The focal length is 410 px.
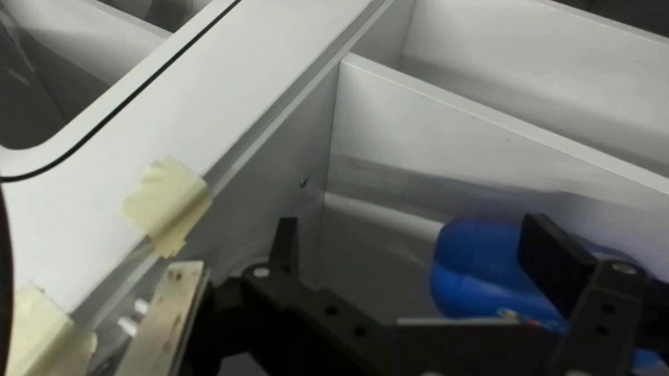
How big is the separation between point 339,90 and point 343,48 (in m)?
0.02

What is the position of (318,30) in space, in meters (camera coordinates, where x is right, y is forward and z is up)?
(-0.007, 0.193, 0.075)

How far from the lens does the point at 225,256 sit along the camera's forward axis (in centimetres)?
17.5

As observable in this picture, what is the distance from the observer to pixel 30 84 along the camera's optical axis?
11.92 inches

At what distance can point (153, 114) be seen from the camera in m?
0.15

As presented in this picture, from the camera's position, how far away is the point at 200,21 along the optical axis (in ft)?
0.61

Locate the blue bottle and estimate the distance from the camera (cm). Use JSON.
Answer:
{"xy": [474, 272], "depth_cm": 18.3}

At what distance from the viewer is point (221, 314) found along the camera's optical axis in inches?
4.26

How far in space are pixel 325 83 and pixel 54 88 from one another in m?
0.23

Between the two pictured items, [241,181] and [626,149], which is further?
[626,149]

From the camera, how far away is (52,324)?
0.339ft

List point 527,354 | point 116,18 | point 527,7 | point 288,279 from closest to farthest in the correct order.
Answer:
1. point 527,354
2. point 288,279
3. point 116,18
4. point 527,7

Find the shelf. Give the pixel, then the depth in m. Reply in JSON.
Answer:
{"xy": [455, 133], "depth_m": 0.195}

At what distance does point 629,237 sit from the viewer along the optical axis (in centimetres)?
18.6

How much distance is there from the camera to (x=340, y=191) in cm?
26.3

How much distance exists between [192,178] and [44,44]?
21.7 cm

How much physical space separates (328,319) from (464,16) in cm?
24.6

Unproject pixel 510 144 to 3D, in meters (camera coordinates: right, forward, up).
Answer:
(0.080, 0.185, 0.020)

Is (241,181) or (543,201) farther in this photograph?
(543,201)
